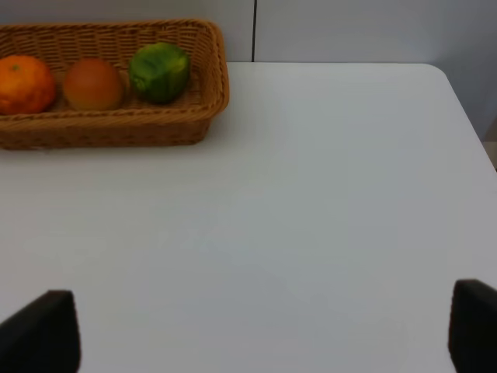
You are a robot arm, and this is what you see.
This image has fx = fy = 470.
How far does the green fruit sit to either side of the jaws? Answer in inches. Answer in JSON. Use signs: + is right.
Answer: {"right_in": -3.9}
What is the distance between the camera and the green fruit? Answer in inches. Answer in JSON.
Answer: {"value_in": 20.3}
